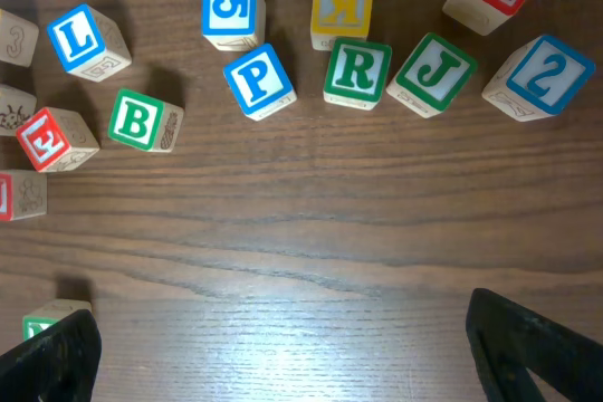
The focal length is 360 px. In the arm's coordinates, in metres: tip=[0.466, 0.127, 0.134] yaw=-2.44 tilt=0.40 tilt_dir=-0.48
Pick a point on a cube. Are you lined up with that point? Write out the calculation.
Cube: pixel (538, 79)
Going straight down, the gripper lands at: (306, 241)
Gap right in the picture ≈ 0.114 m
Gap up in the picture ≈ 0.090 m
Picture right, in the arm's axes = (cos(yaw), sin(yaw)) = (cos(-2.44), sin(-2.44)) = (-0.764, -0.645)
Picture up, in the arm's axes = (-sin(yaw), cos(yaw)) = (0.645, -0.764)
Move = gap right × picture right + gap up × picture up = 0.114 × (-0.764, -0.645) + 0.090 × (0.645, -0.764) = (-0.029, -0.142) m
New position = tip + move = (0.466, 0.127) + (-0.029, -0.142) = (0.437, -0.015) m
Distance to move = √((-0.029)² + (-0.142)²) = 0.145 m
Lined up (within 0.02 m)? 0.145 ≥ 0.02, so no
